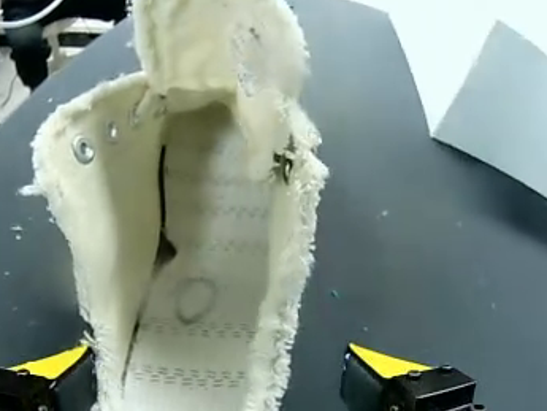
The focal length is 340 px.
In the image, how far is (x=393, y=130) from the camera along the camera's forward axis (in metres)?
0.29

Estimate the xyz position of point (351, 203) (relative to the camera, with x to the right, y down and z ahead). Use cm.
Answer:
(5.4, -0.2, 22.8)

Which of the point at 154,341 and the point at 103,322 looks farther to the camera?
the point at 154,341

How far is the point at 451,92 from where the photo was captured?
277 millimetres

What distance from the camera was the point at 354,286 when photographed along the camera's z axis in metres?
0.19

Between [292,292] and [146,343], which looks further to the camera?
[146,343]

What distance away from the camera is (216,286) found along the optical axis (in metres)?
0.16

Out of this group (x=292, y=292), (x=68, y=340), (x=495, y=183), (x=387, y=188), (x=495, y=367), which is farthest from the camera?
(x=495, y=183)

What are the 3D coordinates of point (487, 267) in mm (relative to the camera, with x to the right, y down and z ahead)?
(171, 43, 223)

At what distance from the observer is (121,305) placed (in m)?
0.12

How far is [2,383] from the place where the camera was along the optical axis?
0.06 metres

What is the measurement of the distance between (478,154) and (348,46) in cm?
20.7

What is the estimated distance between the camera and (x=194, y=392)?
0.13 meters

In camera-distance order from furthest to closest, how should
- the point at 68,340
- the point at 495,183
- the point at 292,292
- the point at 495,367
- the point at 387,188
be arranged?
the point at 495,183 → the point at 387,188 → the point at 495,367 → the point at 68,340 → the point at 292,292

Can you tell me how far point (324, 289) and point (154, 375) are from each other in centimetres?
10.3

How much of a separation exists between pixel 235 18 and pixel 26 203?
174 millimetres

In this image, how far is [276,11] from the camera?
100 millimetres

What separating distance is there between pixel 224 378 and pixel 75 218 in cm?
9.5

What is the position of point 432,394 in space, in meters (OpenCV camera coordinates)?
(0.040, 0.044, 0.066)

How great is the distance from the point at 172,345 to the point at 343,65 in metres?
0.33

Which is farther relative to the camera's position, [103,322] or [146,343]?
[146,343]

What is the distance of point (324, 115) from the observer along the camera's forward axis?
28.4 cm

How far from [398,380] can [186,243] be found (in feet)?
0.43
